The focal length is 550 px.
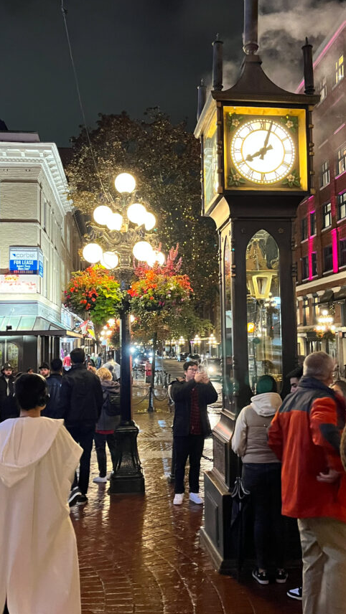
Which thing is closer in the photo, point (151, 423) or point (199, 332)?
point (151, 423)

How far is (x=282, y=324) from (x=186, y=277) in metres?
5.11

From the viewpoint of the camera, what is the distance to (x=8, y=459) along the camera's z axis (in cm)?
326

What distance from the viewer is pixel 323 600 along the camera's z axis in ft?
12.1

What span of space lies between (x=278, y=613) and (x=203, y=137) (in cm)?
502

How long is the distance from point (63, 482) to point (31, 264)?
22309mm

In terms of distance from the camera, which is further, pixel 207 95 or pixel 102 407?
pixel 102 407

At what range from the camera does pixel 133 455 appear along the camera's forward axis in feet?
26.9

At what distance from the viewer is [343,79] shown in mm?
31530

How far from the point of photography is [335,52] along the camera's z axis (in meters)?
31.0

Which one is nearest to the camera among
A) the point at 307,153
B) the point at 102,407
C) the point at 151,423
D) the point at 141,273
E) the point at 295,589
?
the point at 295,589

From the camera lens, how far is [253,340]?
226 inches

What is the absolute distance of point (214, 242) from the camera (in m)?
23.1

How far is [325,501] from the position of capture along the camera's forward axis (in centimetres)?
371

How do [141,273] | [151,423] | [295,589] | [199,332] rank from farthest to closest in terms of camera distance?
[199,332] > [151,423] > [141,273] > [295,589]

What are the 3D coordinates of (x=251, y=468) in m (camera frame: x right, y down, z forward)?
(0.67, 1.38, 4.73)

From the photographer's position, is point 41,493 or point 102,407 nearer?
point 41,493

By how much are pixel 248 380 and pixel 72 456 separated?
2.36 m

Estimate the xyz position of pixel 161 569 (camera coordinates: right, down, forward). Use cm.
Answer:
(-10, 241, 510)

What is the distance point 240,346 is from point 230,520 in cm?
158

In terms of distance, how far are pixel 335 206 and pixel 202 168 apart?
104ft

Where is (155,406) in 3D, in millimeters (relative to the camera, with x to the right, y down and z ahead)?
(-659, 3724, 20755)

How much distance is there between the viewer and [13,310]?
2449 centimetres
